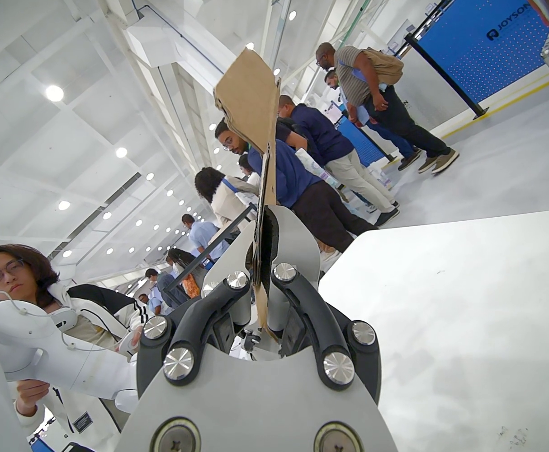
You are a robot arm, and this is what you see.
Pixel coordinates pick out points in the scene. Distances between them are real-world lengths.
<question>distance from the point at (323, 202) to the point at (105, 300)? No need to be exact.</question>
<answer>Best guess: 4 ft.</answer>
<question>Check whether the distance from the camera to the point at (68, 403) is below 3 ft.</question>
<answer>Yes</answer>
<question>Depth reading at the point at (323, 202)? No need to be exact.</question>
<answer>That's 5 ft.</answer>
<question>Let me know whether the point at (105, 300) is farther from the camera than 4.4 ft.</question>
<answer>No</answer>
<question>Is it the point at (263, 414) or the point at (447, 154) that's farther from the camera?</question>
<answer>The point at (447, 154).</answer>
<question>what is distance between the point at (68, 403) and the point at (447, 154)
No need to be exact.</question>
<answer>Around 10 ft, point to point.</answer>
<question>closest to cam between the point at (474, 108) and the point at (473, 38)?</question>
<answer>The point at (473, 38) sits closer.</answer>
